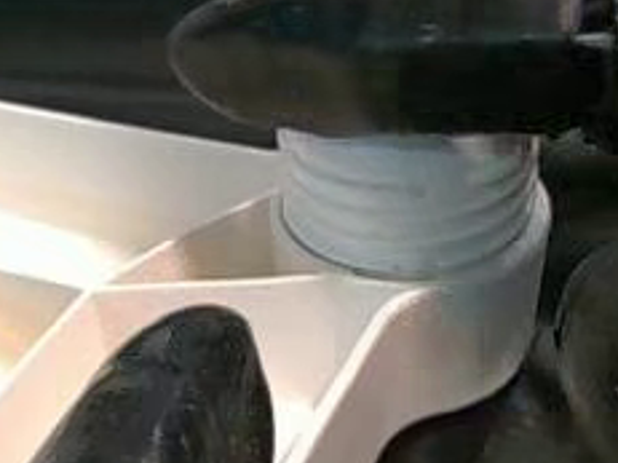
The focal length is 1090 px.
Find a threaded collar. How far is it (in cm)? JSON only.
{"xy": [407, 207], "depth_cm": 18.6}
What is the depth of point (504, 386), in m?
0.217
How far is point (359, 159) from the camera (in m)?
0.183
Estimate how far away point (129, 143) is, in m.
0.221
